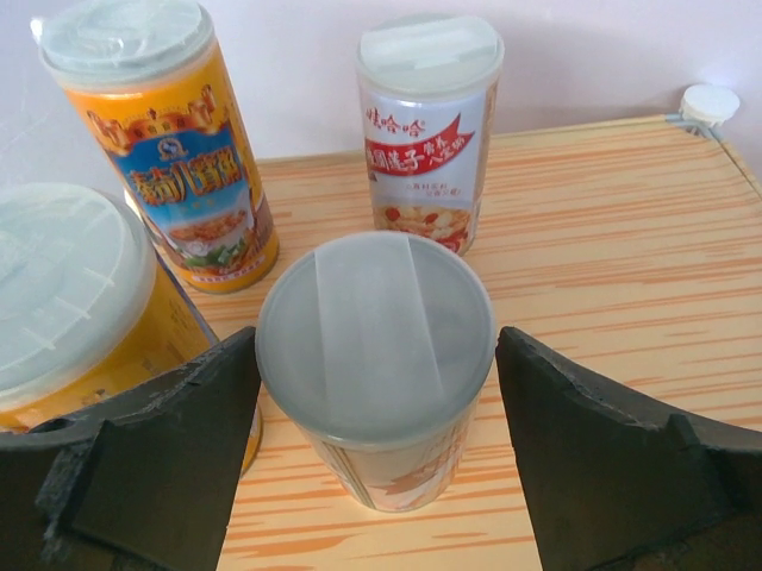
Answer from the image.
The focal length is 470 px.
With columns numbered from the left edge, is the column shift that would bring the white lid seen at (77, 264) to the centre negative or positive?
positive
If arms enter from the left and right edges of the photo and the nearer arm always does the grasp, should the right arm take the white lid?
no
